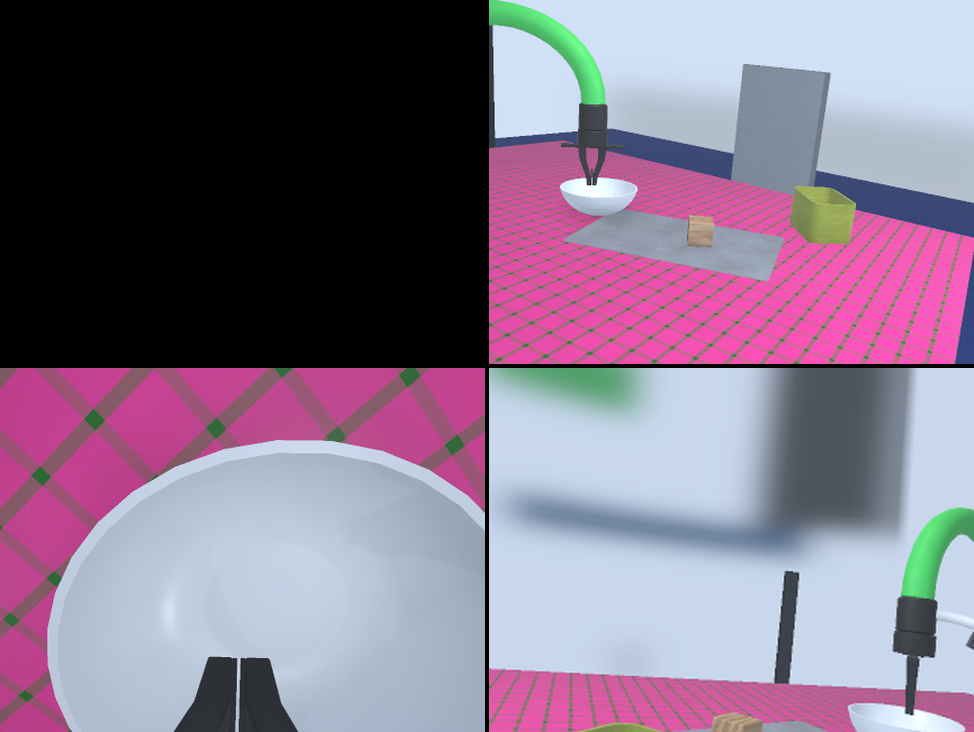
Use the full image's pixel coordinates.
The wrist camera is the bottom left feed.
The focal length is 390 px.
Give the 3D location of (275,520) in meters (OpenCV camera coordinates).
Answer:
(0.013, -0.011, 0.147)

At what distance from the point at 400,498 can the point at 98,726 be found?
12.7 centimetres

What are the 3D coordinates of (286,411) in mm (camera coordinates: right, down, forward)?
(16, -49, 137)

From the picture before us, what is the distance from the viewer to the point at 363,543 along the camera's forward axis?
147 millimetres

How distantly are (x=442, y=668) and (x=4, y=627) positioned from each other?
0.184 meters

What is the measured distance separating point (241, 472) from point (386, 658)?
0.103 m

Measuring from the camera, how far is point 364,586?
0.518ft

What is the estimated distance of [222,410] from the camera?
0.137m

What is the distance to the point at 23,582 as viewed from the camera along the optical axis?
0.164m

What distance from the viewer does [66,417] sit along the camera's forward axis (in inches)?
5.46

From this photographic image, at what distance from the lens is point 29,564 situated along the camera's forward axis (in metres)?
0.161

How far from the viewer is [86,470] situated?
14.6cm

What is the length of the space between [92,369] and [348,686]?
6.32 inches

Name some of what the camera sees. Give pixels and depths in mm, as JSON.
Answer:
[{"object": "bowl", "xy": [282, 587], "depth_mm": 159}]

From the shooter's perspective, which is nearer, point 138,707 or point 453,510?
point 453,510

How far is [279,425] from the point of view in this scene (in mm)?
139

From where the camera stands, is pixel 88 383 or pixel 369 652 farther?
pixel 369 652

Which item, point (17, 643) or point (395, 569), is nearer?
point (395, 569)
